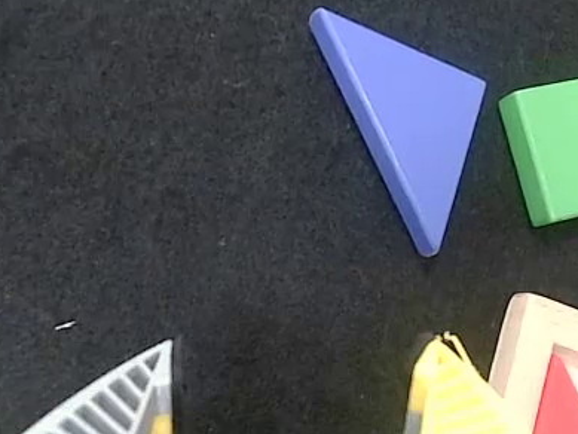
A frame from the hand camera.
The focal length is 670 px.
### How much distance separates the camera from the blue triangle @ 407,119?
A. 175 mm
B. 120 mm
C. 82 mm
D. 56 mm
A

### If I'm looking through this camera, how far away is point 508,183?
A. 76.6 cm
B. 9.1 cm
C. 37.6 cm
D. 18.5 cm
D

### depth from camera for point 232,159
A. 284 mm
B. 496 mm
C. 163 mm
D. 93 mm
C

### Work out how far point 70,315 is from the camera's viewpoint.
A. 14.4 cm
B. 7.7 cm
A

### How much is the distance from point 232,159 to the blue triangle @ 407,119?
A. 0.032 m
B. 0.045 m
B

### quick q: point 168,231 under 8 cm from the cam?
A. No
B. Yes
A

